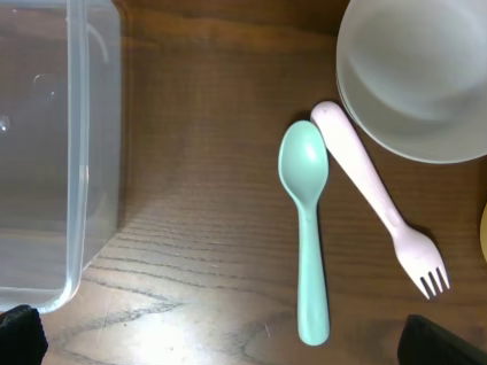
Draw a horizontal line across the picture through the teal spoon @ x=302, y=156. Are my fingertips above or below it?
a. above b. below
b

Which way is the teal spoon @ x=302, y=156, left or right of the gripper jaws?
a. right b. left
a

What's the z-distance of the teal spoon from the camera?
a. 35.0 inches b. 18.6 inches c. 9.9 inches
c

